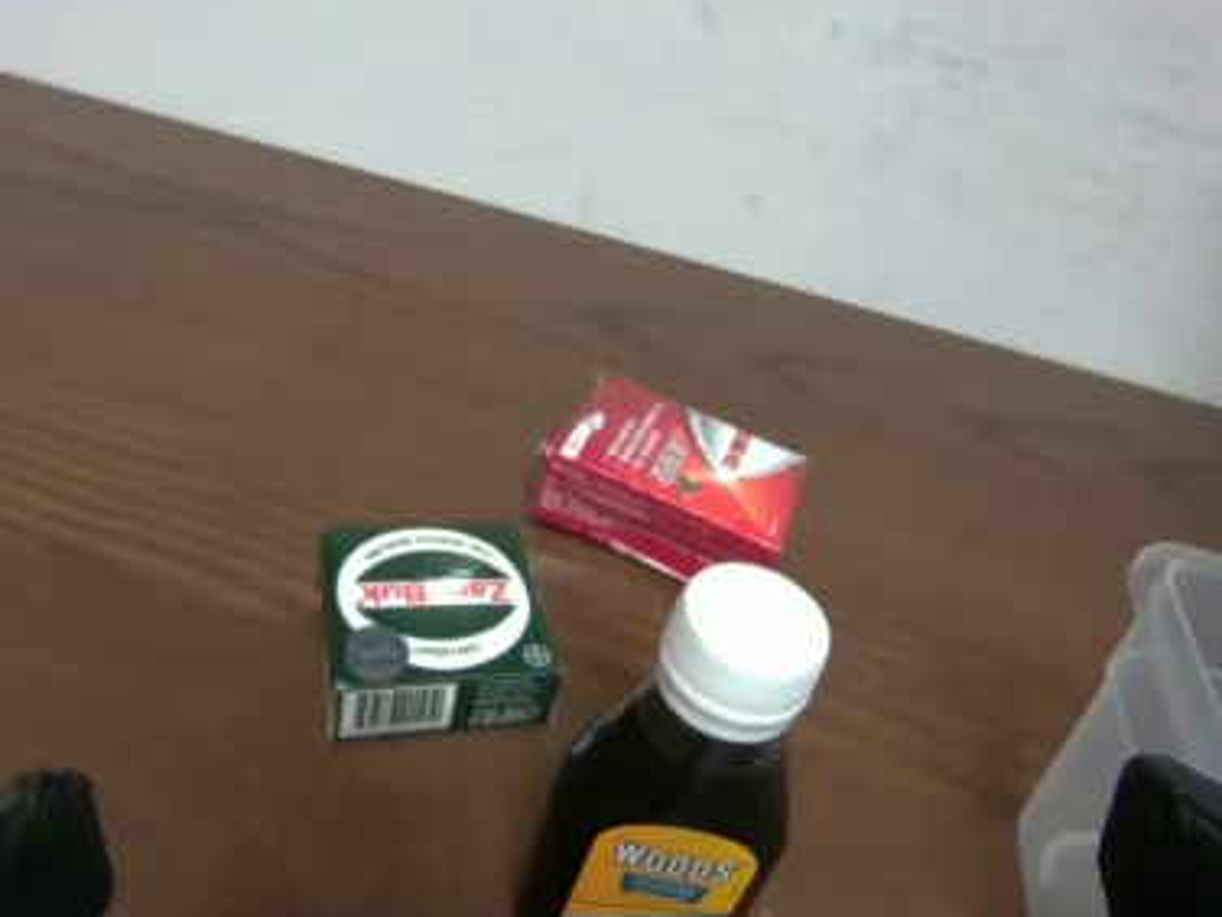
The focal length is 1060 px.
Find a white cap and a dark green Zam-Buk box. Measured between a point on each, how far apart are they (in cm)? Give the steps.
White cap: pixel (749, 635), depth ~ 19.5 cm
Dark green Zam-Buk box: pixel (430, 609), depth ~ 30.0 cm
Difference across the image ~ 7.4 cm
Depth difference = 30.0 - 19.5 = 10.5 cm
Total distance = sqrt(difference across the image**2 + depth difference**2) = sqrt(7.4**2 + 10.5**2) = 12.8 cm
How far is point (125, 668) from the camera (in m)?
0.292
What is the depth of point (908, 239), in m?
0.570
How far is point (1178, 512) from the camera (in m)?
0.499
